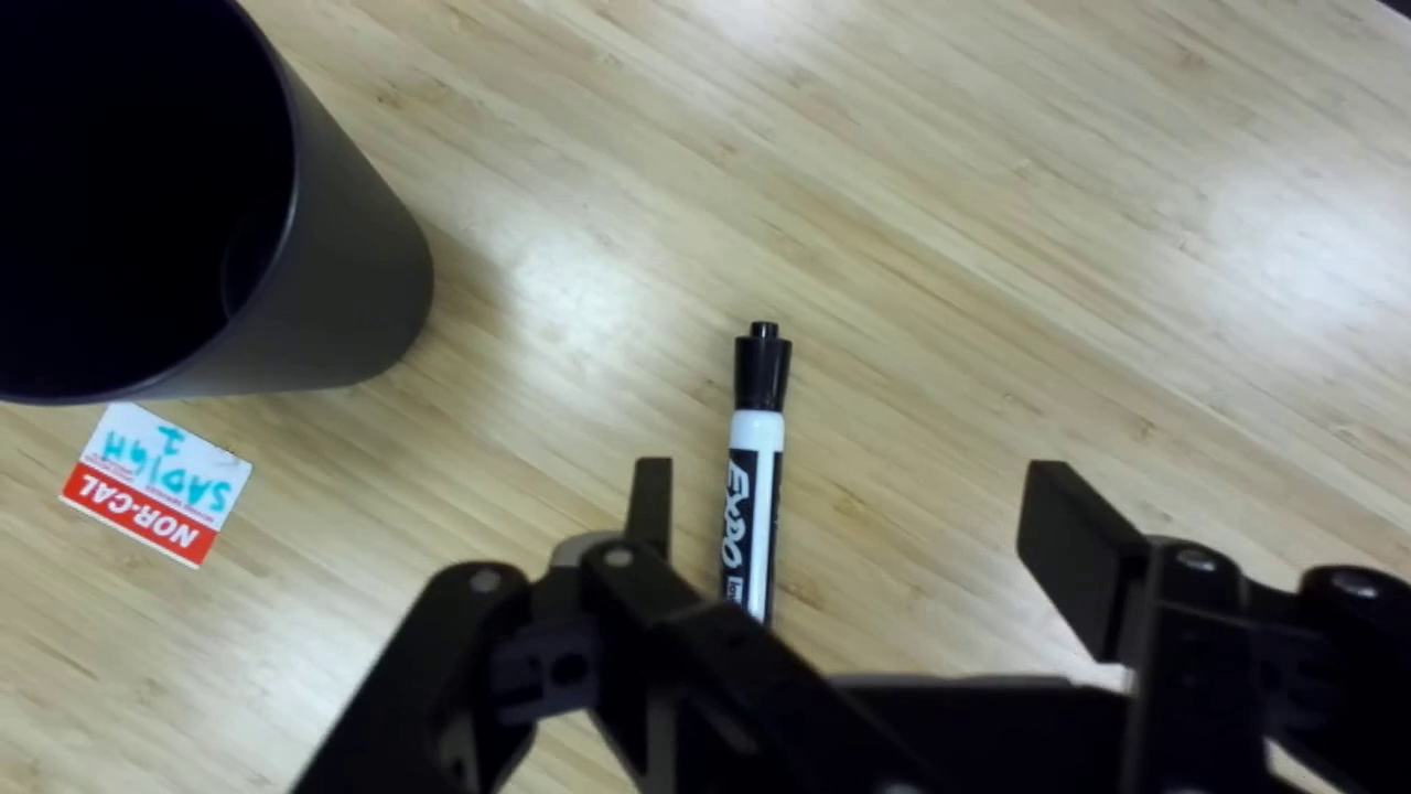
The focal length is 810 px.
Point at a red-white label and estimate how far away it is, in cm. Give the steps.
Location: (154, 483)
Edges: (86, 447), (225, 517)
Apparent size = √((225 − 86)² + (517 − 447)²) = 156 px
Real size ≈ 5.1 cm
Depth = focal length × real size / apparent size = 810 × 5.1 / 156 = 26.5 cm
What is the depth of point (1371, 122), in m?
0.282
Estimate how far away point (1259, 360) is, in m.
0.279
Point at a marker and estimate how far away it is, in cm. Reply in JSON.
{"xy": [762, 351], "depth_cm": 25.5}
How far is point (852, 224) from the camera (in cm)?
27.6
